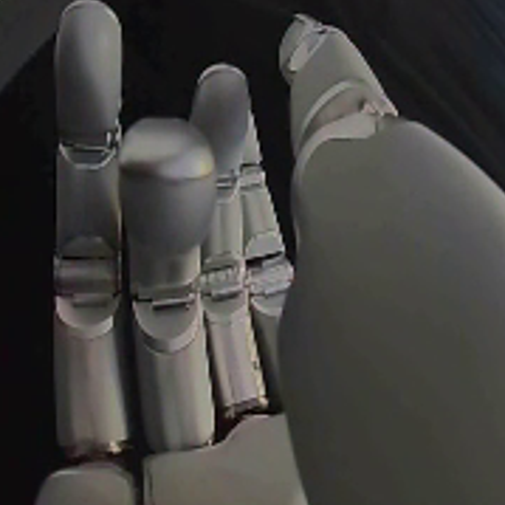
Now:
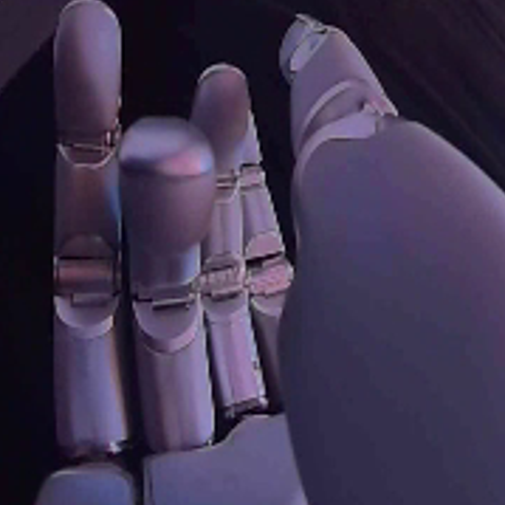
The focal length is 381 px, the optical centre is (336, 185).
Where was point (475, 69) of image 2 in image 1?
[474, 70]
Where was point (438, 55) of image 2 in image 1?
[437, 56]
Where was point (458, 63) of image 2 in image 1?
[457, 64]
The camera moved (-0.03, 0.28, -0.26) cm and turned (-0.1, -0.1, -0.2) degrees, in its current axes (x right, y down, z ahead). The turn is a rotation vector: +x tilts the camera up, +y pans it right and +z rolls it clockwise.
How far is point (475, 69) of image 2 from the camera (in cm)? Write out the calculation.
In image 1: (474, 70)
Lens distortion: too large to triangulate
Estimated depth ≈ 141.1 cm
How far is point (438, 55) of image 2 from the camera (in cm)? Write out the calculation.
In image 1: (437, 56)
Lens distortion: too large to triangulate
Estimated depth ≈ 128.7 cm
